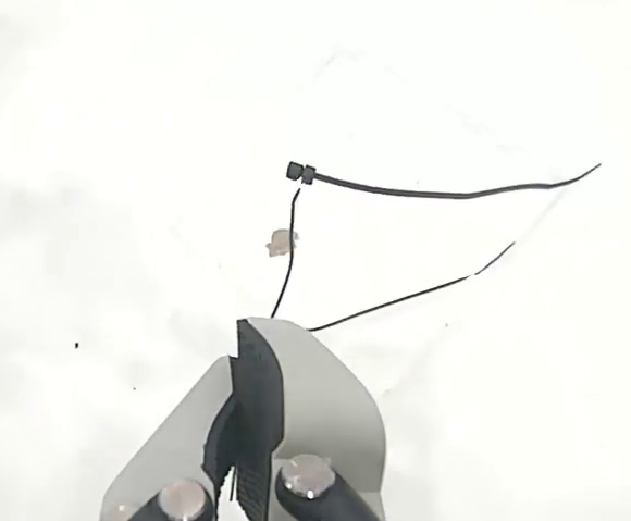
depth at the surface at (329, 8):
27.0 cm
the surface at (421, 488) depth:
19.1 cm
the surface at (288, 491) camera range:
8.0 cm
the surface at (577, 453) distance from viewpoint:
19.5 cm
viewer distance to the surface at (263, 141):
24.5 cm
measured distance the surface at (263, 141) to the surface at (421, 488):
16.0 cm
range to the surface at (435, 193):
23.2 cm
